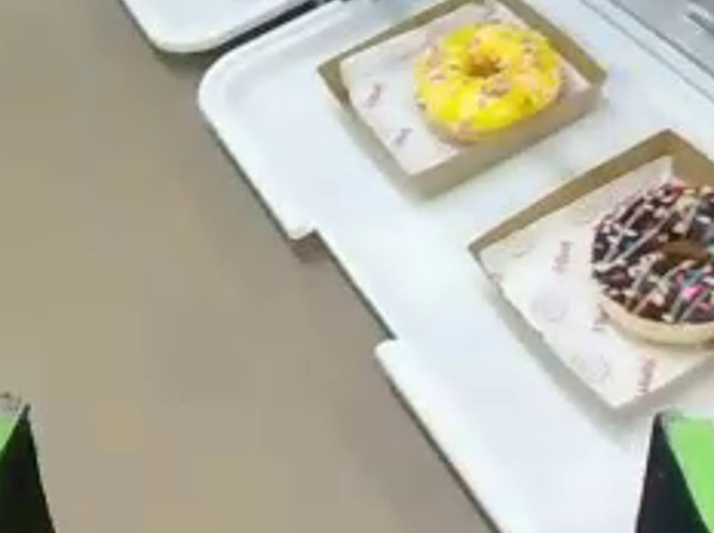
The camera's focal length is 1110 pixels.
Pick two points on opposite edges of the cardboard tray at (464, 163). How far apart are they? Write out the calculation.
Physical size ≈ 14.9 cm
Opposite edges: (363, 138), (564, 32)
Size in the image = √((564 - 363)² + (138 - 32)²) = 227 px
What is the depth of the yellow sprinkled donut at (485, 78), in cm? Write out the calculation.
Physical size ≈ 9.0 cm
Opposite edges: (423, 109), (549, 46)
Size in the image = √((549 - 423)² + (109 - 46)²) = 141 px
Depth = focal length × physical size / size in the image = 1110 × 9.0 / 141 = 70.9 cm
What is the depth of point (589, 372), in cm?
55.0
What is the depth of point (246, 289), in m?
0.656
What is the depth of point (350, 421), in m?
0.574
